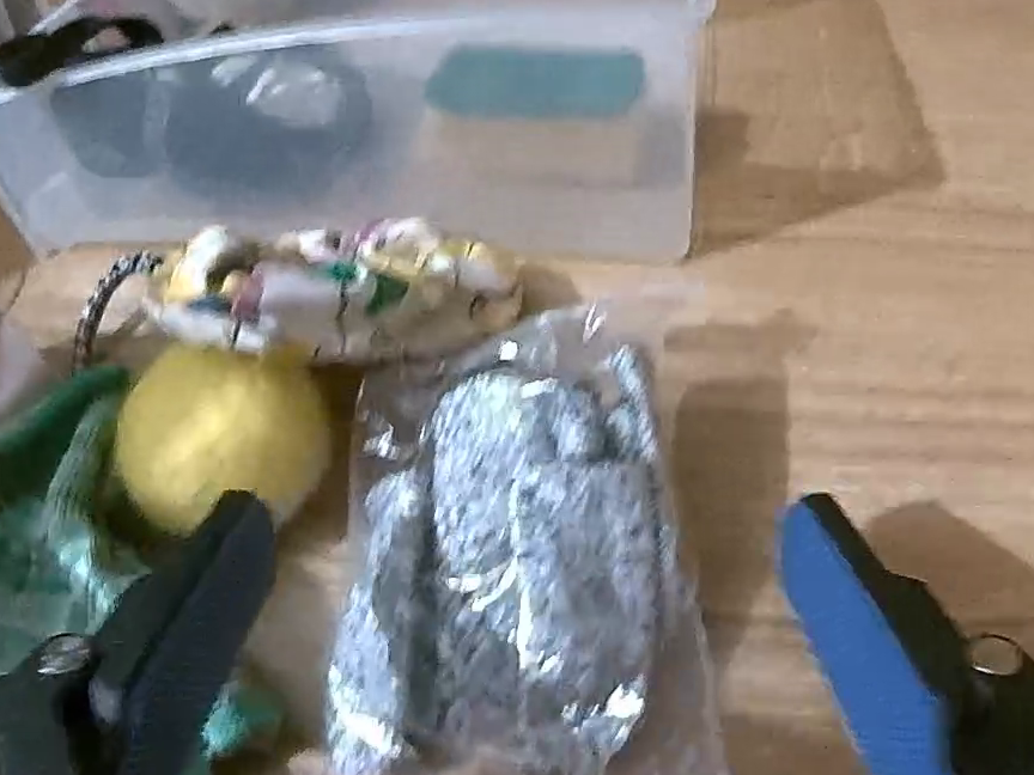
If a robot wrongly reported which side of the green-and-yellow sponge the yellow ball is on, what did it report, left or right?
Answer: right
Which side of the green-and-yellow sponge, left or right in the camera view, faces away from the floral scrunchie?
Answer: right
Should someone behind the camera, looking the same way, grab the floral scrunchie with their right or left hand if they want to reach across their body?
Answer: right
